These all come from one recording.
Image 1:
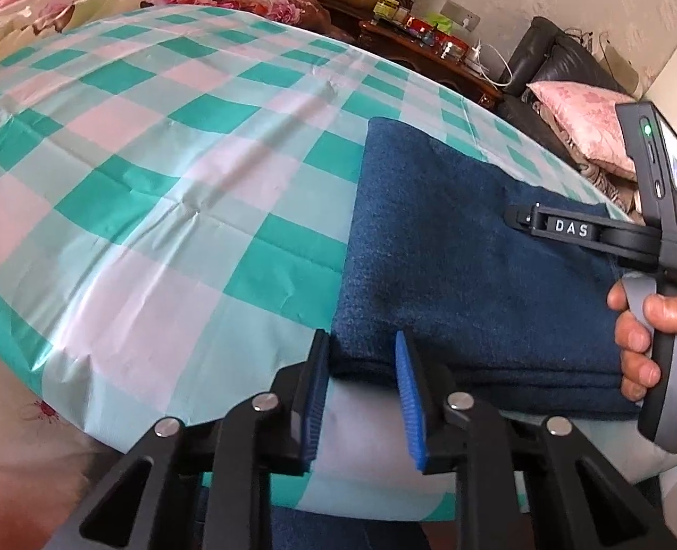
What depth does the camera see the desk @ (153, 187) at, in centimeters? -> About 15.9 cm.
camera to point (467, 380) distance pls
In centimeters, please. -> Approximately 13.2 cm.
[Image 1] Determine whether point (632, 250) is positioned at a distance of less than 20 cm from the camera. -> Yes
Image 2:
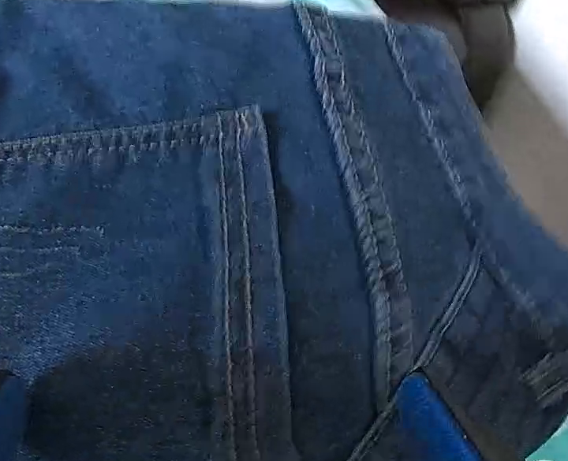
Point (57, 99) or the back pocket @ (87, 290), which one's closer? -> It looks like the back pocket @ (87, 290) is nearer.
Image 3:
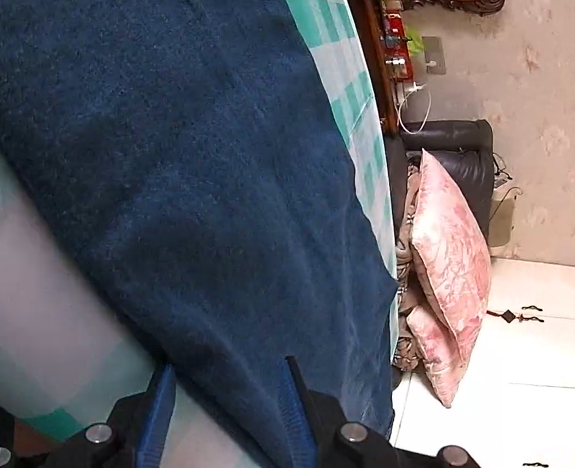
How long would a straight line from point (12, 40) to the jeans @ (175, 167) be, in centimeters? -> Looks like 7.3 cm.
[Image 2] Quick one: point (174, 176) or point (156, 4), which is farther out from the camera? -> Probably point (156, 4).
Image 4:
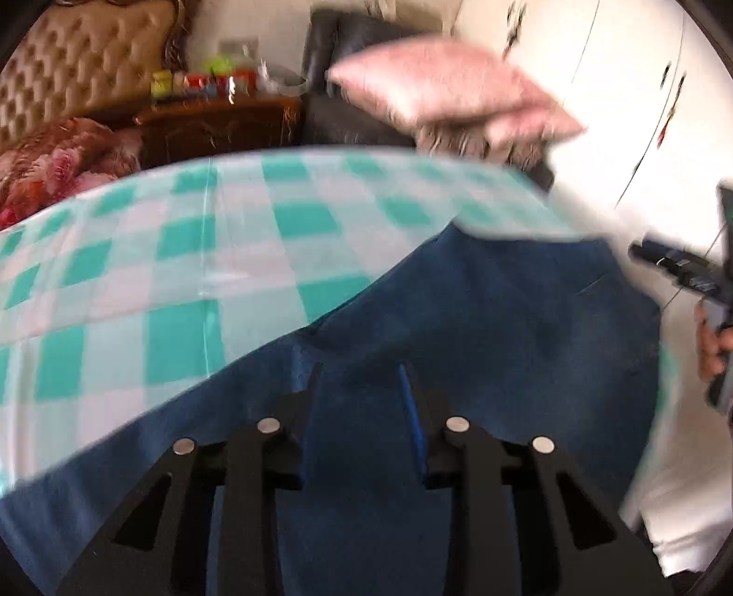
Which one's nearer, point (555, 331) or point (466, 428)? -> Point (466, 428) is the nearer one.
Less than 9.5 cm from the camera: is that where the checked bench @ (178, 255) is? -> No
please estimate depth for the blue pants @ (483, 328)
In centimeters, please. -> 18.4 cm, roughly.
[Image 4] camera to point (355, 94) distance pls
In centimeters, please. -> 71.2 cm from the camera.
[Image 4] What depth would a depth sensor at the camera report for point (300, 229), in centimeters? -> Maybe 24.5 cm.
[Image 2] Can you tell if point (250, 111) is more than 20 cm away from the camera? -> No
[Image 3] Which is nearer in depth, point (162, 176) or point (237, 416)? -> Point (162, 176), by the look of it.
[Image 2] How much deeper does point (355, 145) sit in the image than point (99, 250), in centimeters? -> Point (355, 145) is farther by 4.2 cm.
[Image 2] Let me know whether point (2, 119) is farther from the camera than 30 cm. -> No
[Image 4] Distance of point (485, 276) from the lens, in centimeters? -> It's 21.4 cm away.
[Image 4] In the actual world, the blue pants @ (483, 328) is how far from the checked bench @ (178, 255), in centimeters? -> Just about 23.6 cm.
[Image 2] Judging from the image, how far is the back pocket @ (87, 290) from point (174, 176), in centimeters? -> The distance is about 4.4 cm.
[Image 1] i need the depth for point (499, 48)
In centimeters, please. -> I'd say 111.9 cm.
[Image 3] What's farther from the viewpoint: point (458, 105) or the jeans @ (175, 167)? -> That would be point (458, 105).
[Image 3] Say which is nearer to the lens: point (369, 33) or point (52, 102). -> Point (52, 102), by the look of it.
